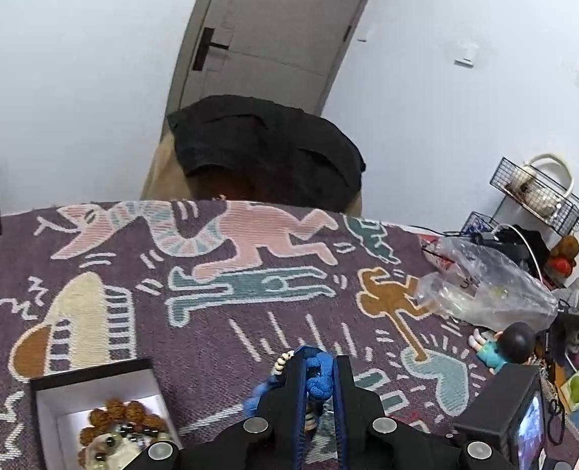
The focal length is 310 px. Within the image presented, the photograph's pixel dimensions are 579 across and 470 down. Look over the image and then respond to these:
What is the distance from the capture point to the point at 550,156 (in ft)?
2.142

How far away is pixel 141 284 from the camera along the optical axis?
33.3 centimetres

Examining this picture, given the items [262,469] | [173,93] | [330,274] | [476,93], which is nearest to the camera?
[262,469]

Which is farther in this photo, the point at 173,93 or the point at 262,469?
the point at 173,93

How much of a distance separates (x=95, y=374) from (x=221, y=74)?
158.9cm

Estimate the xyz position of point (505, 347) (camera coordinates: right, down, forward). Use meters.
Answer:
(0.307, 0.150, 0.340)

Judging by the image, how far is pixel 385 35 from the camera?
4.283 feet

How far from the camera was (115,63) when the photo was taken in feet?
3.821

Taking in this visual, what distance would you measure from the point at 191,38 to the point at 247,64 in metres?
0.337

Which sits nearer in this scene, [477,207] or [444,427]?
[444,427]

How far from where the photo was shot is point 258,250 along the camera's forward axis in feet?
1.504

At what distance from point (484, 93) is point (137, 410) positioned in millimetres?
1248

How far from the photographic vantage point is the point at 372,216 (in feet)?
4.545

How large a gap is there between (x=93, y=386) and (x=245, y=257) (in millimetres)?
283

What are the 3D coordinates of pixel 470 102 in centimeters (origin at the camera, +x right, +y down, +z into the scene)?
(64.2, -52.4, 93.3)

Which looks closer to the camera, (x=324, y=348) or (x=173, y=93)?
(x=324, y=348)

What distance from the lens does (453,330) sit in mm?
427

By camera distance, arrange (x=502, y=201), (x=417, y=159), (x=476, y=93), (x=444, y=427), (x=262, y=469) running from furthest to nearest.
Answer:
(x=417, y=159)
(x=476, y=93)
(x=502, y=201)
(x=444, y=427)
(x=262, y=469)

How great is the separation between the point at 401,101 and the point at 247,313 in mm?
1250

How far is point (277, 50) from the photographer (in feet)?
4.828

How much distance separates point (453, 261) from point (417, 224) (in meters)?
0.698

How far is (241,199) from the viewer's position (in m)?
0.695

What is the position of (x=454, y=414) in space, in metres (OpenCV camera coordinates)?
(0.195, 0.207, 0.283)
